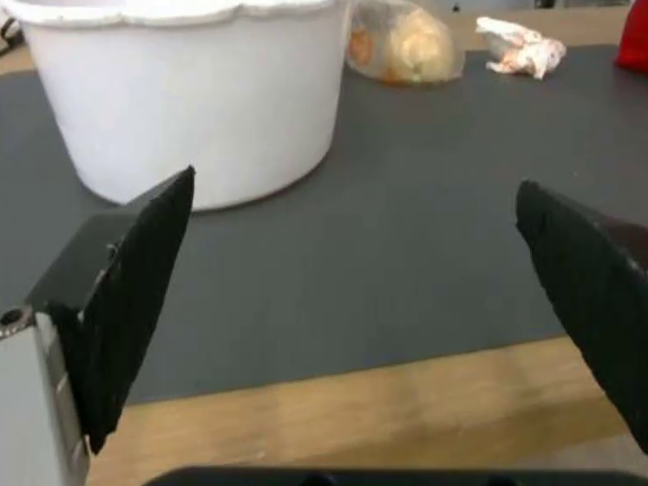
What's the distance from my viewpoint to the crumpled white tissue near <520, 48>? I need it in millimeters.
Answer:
approximately 478 mm
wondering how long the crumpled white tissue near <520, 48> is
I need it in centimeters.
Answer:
approximately 8.0 cm
